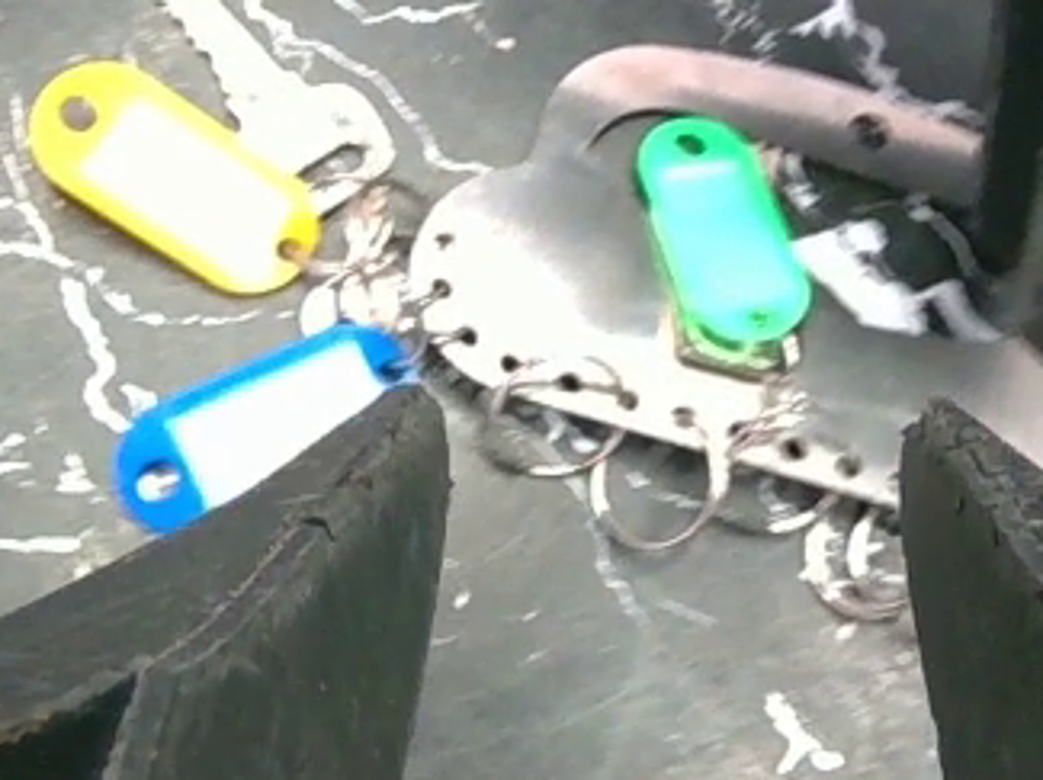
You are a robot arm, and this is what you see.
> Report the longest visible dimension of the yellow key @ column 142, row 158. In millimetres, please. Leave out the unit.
49
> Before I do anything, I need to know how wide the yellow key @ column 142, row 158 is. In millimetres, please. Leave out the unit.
22
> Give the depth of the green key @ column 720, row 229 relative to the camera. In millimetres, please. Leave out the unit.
247
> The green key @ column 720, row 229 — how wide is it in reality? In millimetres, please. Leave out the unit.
23
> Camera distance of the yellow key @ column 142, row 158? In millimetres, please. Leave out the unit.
225
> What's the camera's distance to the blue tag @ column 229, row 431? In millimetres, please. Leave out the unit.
218
